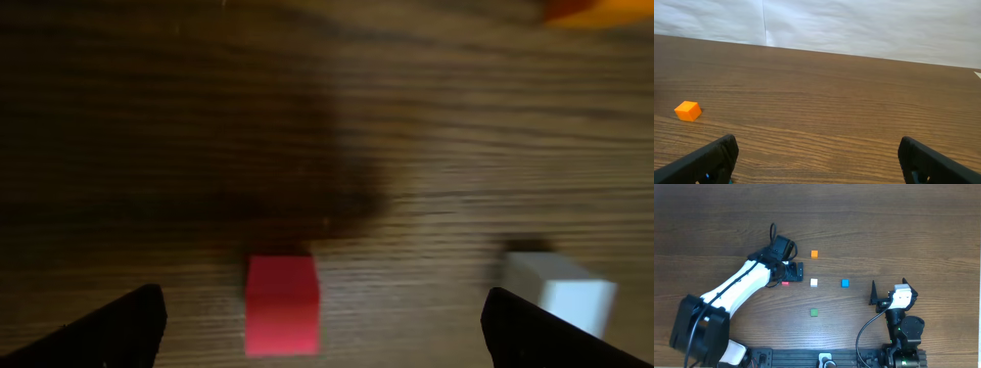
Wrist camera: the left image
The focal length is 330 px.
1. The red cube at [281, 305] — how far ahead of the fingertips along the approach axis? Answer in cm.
0.9
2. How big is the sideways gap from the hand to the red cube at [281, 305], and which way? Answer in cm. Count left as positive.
1.4
